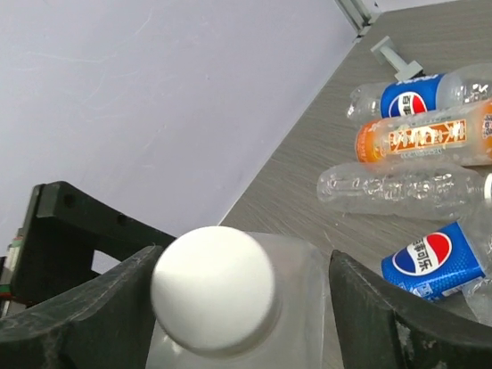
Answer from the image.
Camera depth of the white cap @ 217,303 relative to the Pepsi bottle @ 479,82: closer.
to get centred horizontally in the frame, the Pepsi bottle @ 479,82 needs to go left.
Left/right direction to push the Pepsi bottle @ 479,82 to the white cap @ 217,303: left.
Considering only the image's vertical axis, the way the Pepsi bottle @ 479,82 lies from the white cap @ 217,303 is up.
